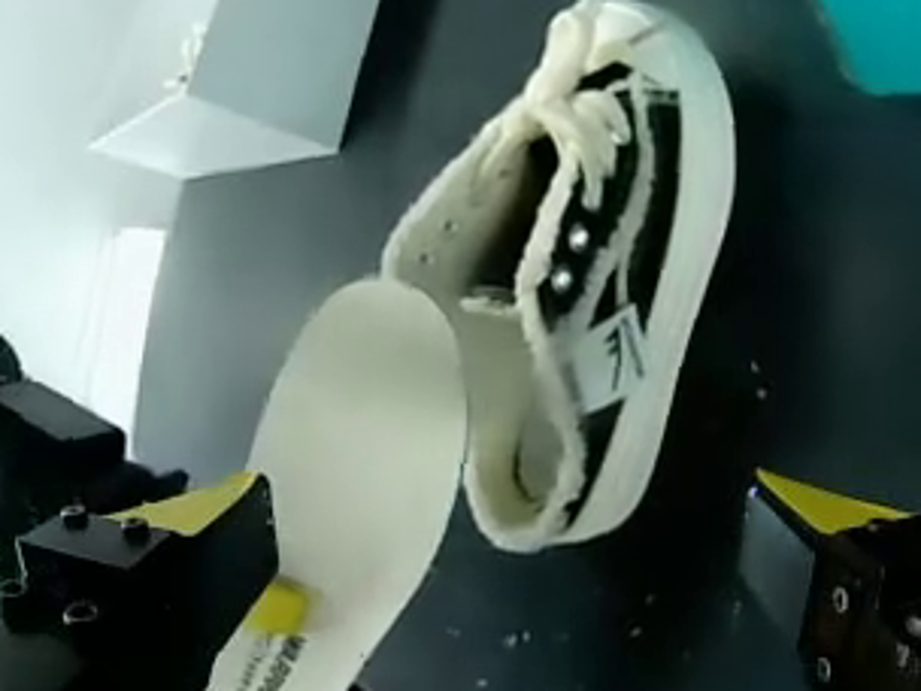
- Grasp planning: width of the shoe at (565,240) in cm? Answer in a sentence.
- The breadth of the shoe at (565,240) is about 12.9 centimeters.
